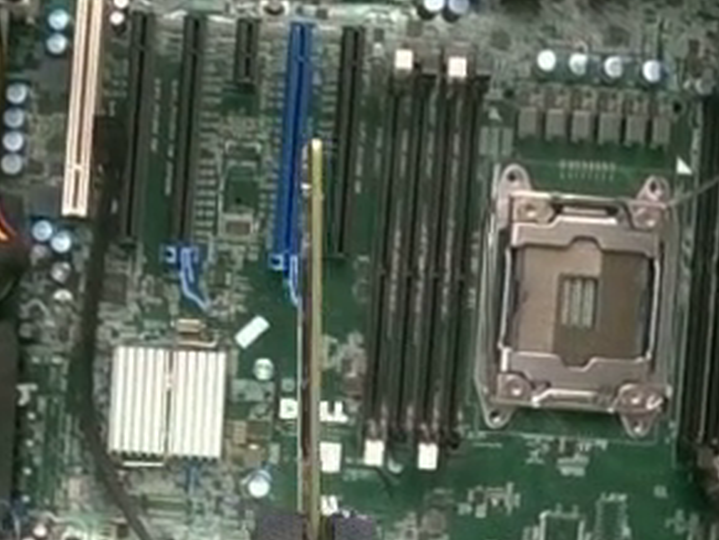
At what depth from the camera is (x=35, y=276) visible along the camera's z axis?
1.226 ft

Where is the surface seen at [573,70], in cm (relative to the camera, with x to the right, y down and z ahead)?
(8.2, -7.7, 38.4)

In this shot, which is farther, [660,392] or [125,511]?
[660,392]

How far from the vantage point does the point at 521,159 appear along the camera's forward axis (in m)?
0.391

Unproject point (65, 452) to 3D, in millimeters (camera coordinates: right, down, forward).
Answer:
(-116, 72, 378)

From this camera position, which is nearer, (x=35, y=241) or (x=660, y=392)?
(x=35, y=241)

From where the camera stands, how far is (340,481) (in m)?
0.389

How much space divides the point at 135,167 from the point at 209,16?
0.218 feet

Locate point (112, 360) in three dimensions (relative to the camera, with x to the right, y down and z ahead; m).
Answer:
(-0.096, 0.035, 0.373)

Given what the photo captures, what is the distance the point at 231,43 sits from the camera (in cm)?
37.8

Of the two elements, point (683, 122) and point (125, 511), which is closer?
point (125, 511)

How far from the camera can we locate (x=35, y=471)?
0.377m

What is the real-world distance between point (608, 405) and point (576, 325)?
0.033 metres

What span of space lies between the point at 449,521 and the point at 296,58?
19.1 centimetres

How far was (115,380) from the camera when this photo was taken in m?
0.372

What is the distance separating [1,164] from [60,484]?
12.9 cm

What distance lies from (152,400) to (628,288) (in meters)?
0.191

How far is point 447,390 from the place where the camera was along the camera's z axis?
0.388 meters

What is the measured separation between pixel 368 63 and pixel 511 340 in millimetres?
122

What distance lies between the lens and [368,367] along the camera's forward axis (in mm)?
384

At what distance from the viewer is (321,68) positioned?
38.2 centimetres
